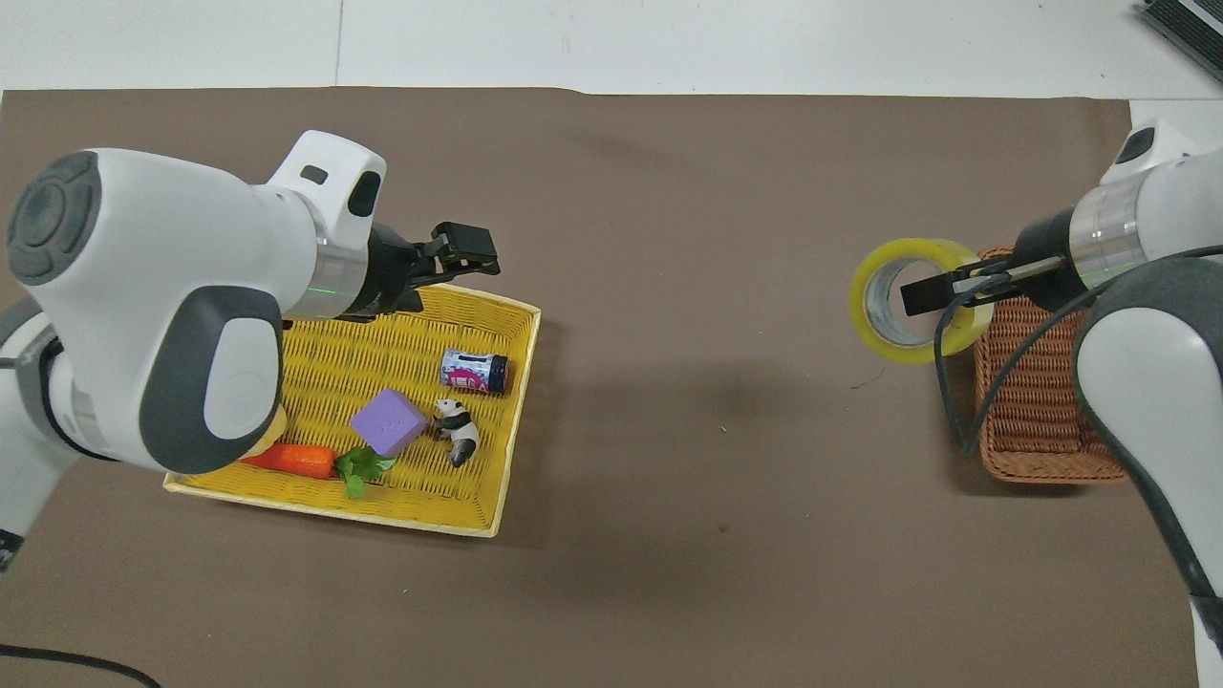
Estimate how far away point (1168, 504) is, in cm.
31.1
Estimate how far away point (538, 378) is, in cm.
87.6
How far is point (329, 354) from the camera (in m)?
0.860
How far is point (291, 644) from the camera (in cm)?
81.4
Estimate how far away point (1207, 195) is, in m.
0.359
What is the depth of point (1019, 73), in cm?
94.5
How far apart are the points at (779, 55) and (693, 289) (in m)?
0.372
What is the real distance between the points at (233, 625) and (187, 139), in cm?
66.2
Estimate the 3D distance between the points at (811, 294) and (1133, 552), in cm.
53.0
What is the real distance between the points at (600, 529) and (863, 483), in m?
0.349
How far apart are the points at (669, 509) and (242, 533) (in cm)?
54.2
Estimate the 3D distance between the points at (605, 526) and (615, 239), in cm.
38.5
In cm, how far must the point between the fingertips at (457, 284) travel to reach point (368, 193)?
19.6
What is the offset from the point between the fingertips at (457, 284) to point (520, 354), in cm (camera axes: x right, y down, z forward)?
3.5, 7.2, 19.1
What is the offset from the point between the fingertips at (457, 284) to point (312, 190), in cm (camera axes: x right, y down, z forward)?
-5.1, -4.5, -19.6
